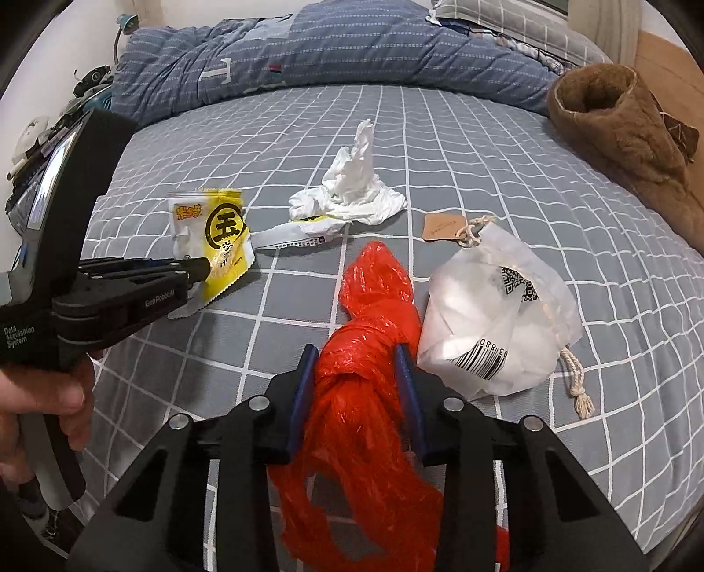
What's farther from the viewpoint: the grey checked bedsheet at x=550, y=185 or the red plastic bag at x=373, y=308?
The grey checked bedsheet is further away.
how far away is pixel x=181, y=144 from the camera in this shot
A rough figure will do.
Depth: 16 inches.
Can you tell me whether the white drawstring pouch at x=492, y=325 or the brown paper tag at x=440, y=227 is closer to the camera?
It's the white drawstring pouch.
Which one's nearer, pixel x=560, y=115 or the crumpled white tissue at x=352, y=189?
The crumpled white tissue at x=352, y=189 is closest.
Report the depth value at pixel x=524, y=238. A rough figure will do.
8 inches or so.
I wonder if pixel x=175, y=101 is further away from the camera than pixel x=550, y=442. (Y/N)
Y
